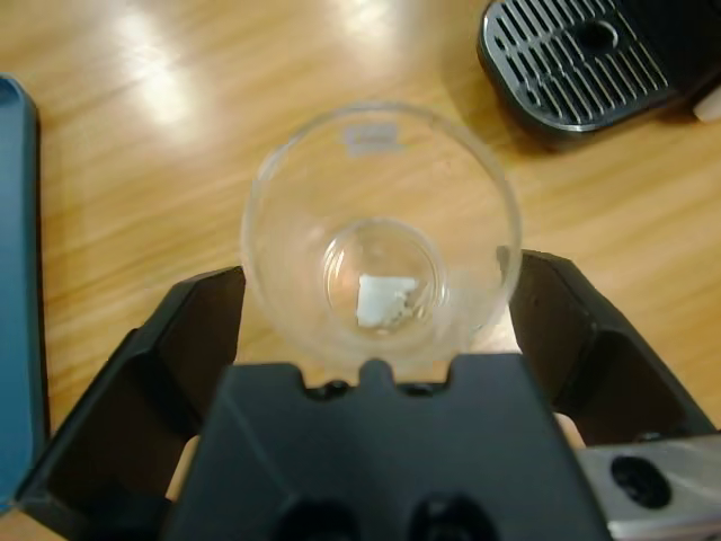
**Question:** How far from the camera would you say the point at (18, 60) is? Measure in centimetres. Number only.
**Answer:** 19.3

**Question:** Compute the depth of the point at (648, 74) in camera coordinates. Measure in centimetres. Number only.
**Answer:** 15.0

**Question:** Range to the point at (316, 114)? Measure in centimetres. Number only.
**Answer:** 18.0

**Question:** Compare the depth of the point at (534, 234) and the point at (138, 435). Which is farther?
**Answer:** point at (534, 234)

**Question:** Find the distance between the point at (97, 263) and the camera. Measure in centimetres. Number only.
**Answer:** 17.1

